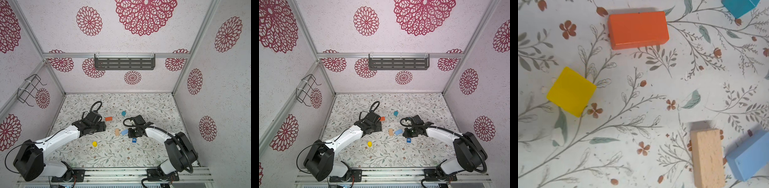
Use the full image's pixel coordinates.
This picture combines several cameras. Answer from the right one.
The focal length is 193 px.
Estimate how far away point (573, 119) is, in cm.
18.7
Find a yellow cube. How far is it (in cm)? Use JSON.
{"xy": [571, 91], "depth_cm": 16.0}
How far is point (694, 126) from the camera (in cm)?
22.2
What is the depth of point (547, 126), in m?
0.180
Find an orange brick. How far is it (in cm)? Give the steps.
Position in the image: (638, 29)
Opposite edges: (609, 32), (667, 27)
Apparent size = √((667 − 609)² + (32 − 27)²) = 58 px
True size ≈ 6.1 cm
Distance from the camera = focal length × true size / apparent size = 193 × 6.1 / 58 = 20.3 cm
